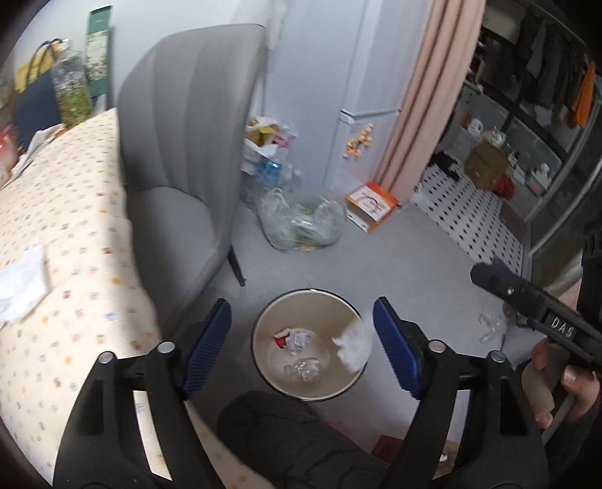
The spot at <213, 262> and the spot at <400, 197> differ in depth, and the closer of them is the spot at <213, 262>.
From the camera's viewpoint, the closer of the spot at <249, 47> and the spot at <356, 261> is the spot at <249, 47>.
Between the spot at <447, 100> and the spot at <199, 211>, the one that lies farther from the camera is the spot at <447, 100>.
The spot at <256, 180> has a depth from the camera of 0.99 m.
